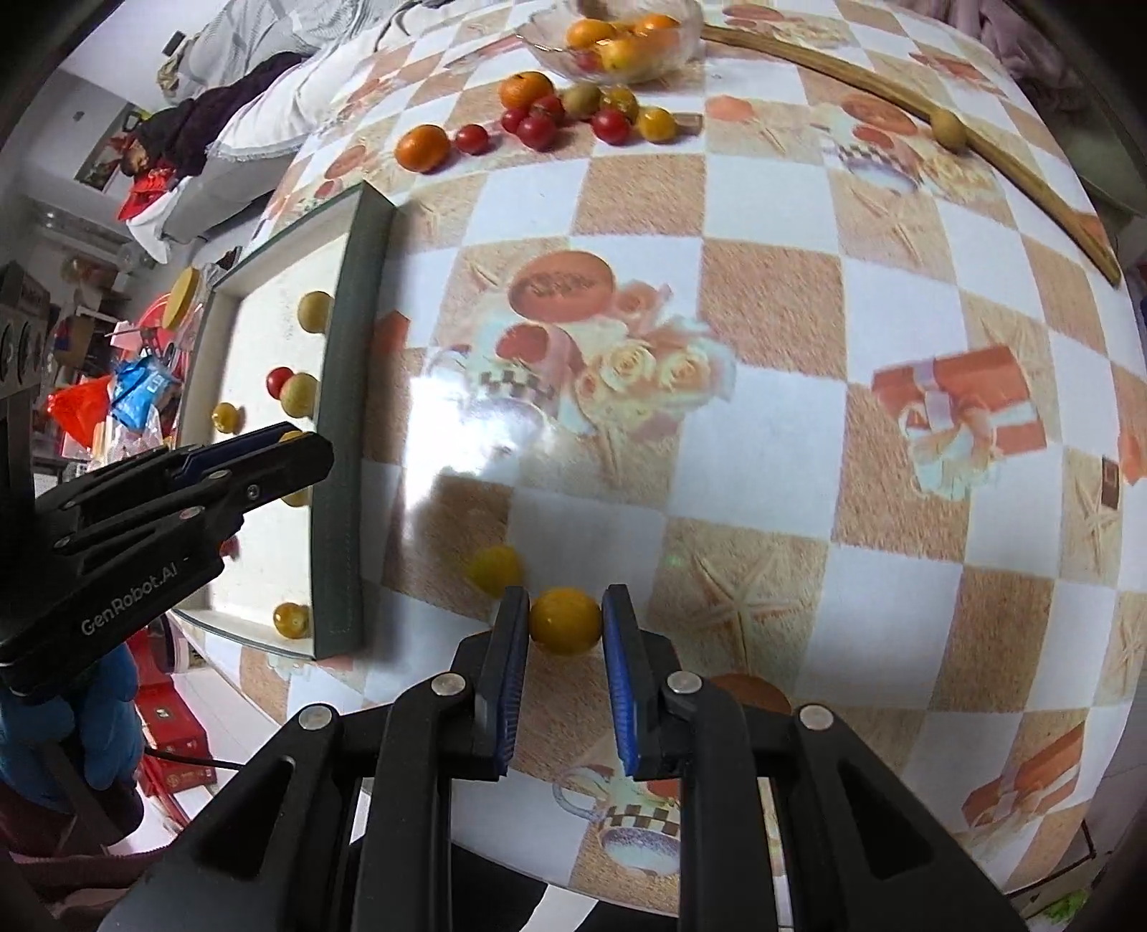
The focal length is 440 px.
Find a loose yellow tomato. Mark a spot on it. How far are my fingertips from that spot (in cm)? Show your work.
Where the fingertips would meet: pixel (566, 610), depth ≈ 12.9 cm
Loose yellow tomato: pixel (495, 570), depth ≈ 16.9 cm
Ahead = object depth − fingertip depth = 16.9 − 12.9 = 4.0 cm
Right of the fingertips ≈ -2.8 cm
Down from the fingertips ≈ -0.5 cm
Straight-line distance = √(ahead² + right² + down²) = √(4.0² + (-2.8)² + (-0.5)²) = 4.9 cm
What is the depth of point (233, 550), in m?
0.254
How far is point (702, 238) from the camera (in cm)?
17.2
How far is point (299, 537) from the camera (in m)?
0.228
